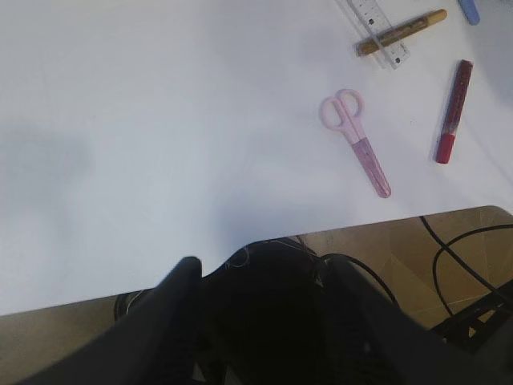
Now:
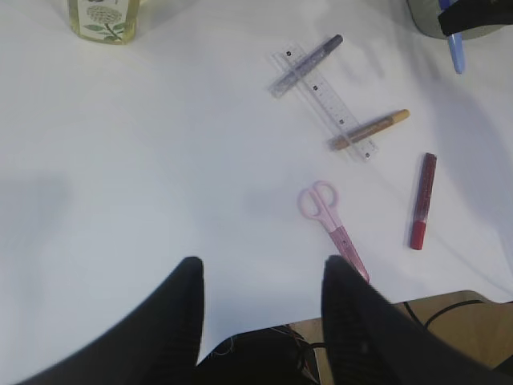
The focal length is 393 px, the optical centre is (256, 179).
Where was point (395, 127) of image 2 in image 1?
[430, 30]
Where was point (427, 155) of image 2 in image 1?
[462, 62]
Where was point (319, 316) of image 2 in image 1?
[338, 227]
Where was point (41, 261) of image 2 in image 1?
[57, 166]
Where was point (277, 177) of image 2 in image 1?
[299, 84]
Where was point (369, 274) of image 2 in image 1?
[391, 189]
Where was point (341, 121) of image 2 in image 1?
[371, 21]
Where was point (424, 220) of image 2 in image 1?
[453, 133]
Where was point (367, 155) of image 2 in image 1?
[397, 60]
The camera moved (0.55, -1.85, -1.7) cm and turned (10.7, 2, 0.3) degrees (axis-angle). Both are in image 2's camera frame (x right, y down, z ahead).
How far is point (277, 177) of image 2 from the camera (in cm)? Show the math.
In image 1: (299, 84)
Lens distortion: small
With the camera's turn undone = (299, 84) rotated by (-10.7, -2, -0.3) degrees = (284, 159)
Parallax in y = 159 - 177 = -18 px
Pixels from centre = 159 - 179 = -20 px
Depth = (focal length * move down - pixels from centre * move ahead) / parallax = (393 * (-1.85) - (-20) * (-1.7)) / (-18) = (-727.05 - 34) / (-18) = -761.05 / (-18) = 42.3 cm
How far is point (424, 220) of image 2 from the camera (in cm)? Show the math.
In image 1: (453, 133)
Lens distortion: small
With the camera's turn undone = (453, 133) rotated by (-10.7, -2, -0.3) degrees = (435, 206)
Parallax in y = 206 - 220 = -14 px
Pixels from centre = 206 - 179 = 27 px
Depth = (focal length * move down - pixels from centre * move ahead) / parallax = (393 * (-1.85) - 27 * (-1.7)) / (-14) = (-727.05 - (-45.9)) / (-14) = -681.15 / (-14) = 48.7 cm
